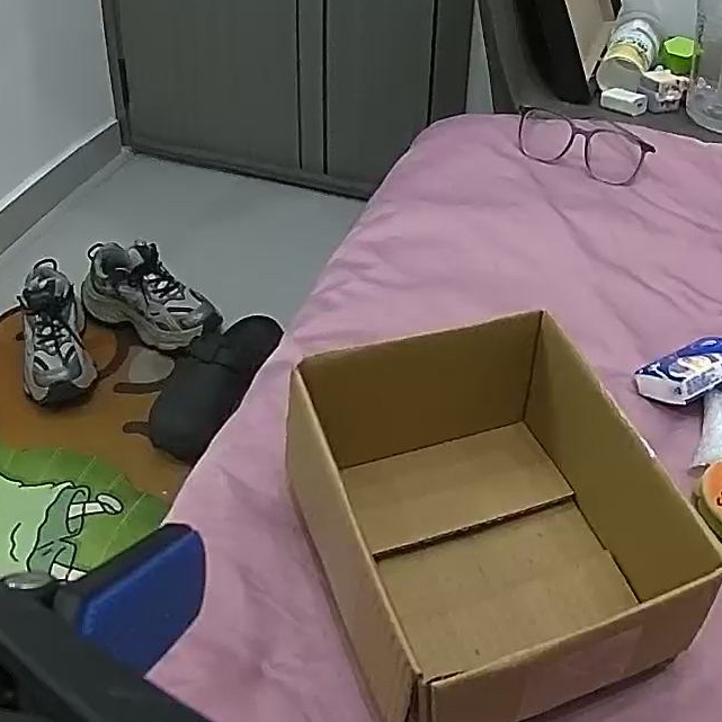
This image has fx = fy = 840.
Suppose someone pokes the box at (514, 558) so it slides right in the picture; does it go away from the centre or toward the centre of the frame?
away from the centre
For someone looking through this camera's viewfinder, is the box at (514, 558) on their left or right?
right
